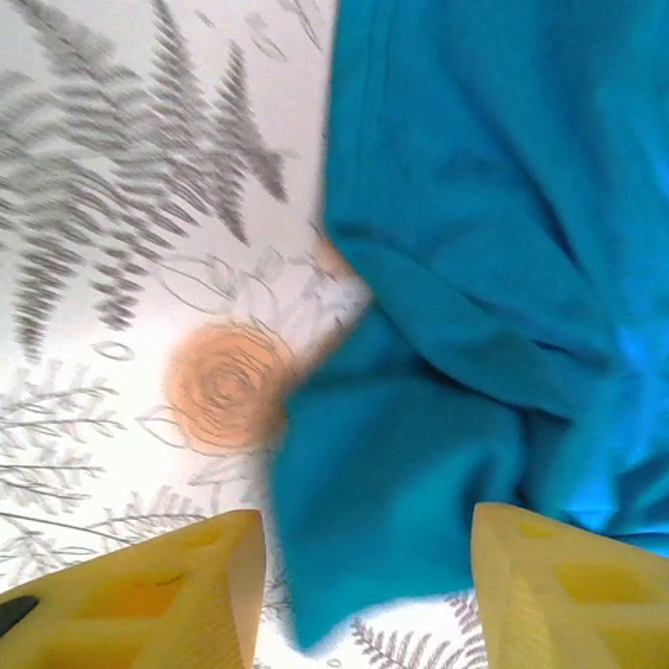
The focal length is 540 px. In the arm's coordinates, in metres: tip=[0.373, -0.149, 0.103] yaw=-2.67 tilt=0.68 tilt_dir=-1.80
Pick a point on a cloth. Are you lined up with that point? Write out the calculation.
Cloth: pixel (563, 194)
Going straight down, the gripper lands at: (243, 459)
Gap right in the picture ≈ 0.126 m
Gap up in the picture ≈ 0.095 m
Picture right, in the arm's axes = (cos(yaw), sin(yaw)) = (cos(-2.67), sin(-2.67)) = (-0.891, -0.454)
Picture up, in the arm's axes = (-sin(yaw), cos(yaw)) = (0.454, -0.891)
Move = gap right · picture right + gap up · picture up = 0.126 · (-0.891, -0.454) + 0.095 · (0.454, -0.891) = (-0.069, -0.142) m
Goal = tip + move = (0.373, -0.149) + (-0.069, -0.142) = (0.304, -0.291) m
Length of the move = √((-0.069)² + (-0.142)²) = 0.158 m
Lined up (within 0.02 m)? 0.158 ≥ 0.02, so no
